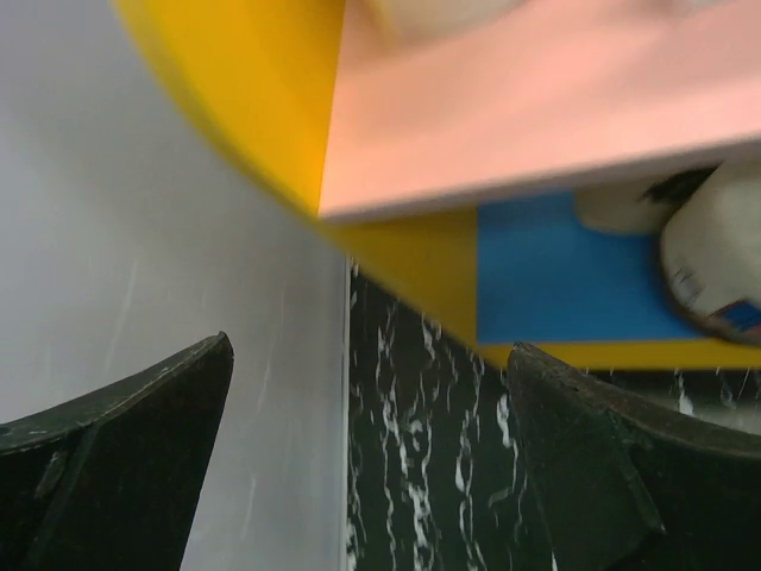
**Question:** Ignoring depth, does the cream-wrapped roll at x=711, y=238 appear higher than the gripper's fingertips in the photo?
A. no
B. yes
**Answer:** B

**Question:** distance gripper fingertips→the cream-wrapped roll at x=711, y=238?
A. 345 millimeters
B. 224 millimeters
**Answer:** B

